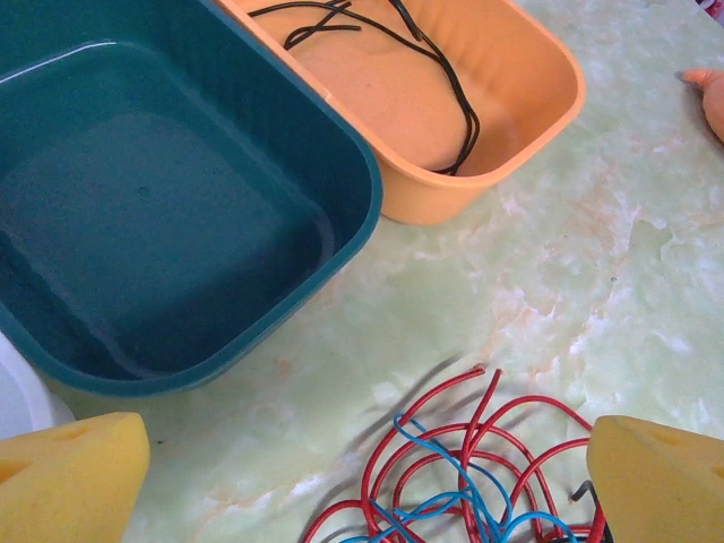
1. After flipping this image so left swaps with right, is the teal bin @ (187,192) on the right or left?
Right
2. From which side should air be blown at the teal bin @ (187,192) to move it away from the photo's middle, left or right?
Right
